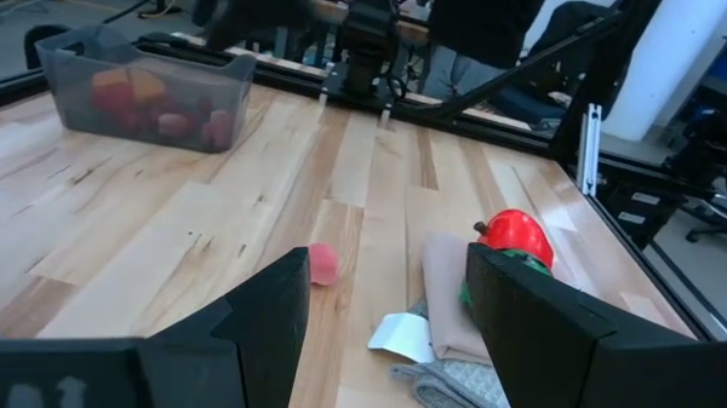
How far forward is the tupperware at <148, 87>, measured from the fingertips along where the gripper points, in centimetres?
30.5
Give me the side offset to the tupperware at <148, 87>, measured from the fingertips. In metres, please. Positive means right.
-0.213
